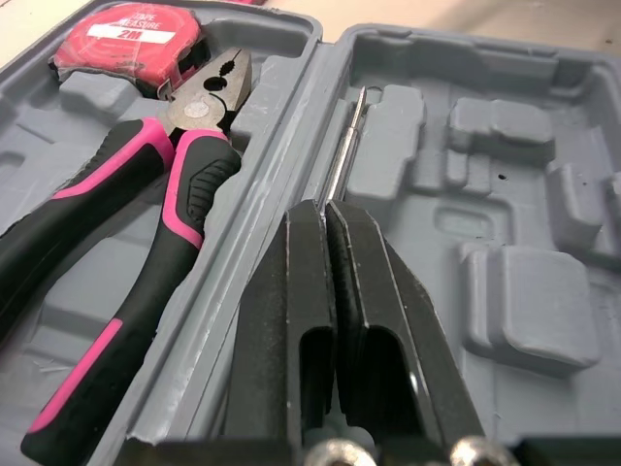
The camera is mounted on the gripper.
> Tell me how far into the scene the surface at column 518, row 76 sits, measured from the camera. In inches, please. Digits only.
6.2
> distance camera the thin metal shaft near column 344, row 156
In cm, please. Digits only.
12.9
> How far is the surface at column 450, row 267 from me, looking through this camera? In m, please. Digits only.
0.115
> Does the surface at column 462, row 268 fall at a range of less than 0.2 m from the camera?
Yep
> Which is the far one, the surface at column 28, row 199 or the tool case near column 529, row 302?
surface at column 28, row 199
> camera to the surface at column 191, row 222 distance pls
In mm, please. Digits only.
109
